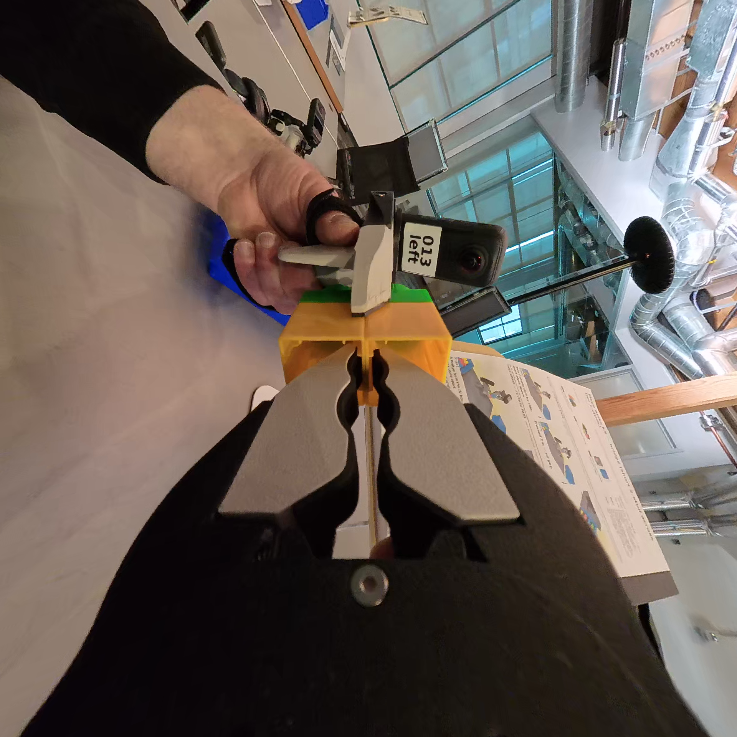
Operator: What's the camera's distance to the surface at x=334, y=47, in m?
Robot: 1.829m
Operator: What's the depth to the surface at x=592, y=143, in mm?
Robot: 3545mm
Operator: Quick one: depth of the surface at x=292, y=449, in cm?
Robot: 7.9cm
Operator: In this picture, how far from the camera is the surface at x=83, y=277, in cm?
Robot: 27.4cm
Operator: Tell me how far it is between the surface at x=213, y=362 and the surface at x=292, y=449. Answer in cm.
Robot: 34.1cm
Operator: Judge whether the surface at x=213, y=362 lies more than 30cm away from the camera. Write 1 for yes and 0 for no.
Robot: 1
